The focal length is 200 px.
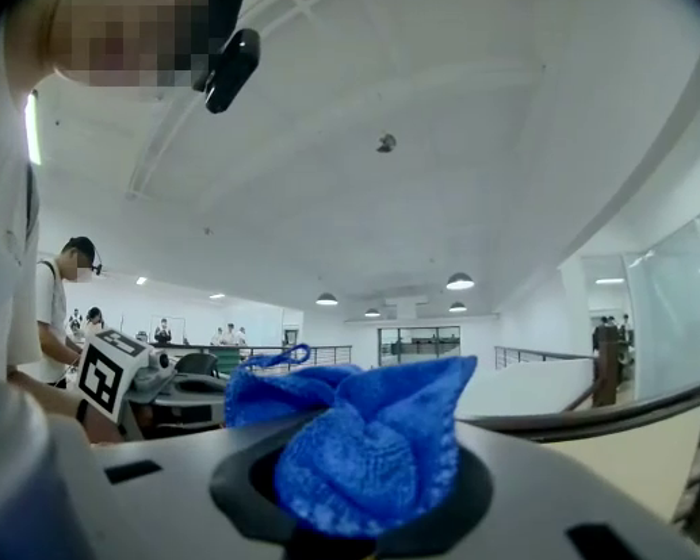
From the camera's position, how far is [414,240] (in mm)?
3928

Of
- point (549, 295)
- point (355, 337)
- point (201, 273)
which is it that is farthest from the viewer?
point (355, 337)

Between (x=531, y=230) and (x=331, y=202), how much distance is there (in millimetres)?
3094

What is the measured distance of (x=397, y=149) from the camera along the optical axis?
2379 millimetres

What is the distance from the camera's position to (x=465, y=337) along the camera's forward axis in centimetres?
582.2

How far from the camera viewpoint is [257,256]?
4.260 meters

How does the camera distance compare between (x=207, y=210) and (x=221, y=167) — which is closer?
(x=221, y=167)

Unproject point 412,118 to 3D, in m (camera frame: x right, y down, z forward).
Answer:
(0.684, -1.875, 1.992)

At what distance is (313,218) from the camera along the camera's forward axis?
3.529 meters

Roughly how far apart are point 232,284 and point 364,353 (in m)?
4.680

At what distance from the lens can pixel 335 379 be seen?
9.2 cm

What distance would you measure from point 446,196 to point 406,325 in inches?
187.70

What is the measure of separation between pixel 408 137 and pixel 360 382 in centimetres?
288.0

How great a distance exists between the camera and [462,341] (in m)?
5.831

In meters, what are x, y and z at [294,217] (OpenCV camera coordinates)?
(-0.972, -1.114, 3.499)

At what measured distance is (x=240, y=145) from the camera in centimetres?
231.9

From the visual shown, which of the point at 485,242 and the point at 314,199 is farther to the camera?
the point at 485,242

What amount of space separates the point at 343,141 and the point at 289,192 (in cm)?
117.8

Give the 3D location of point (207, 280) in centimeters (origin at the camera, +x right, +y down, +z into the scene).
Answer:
(-299.7, -4.4, 384.9)

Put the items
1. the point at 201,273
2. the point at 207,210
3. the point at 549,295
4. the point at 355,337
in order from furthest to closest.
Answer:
1. the point at 355,337
2. the point at 201,273
3. the point at 207,210
4. the point at 549,295

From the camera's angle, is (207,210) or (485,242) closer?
(207,210)

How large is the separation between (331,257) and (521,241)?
3688 mm

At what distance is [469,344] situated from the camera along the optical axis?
18.679 ft
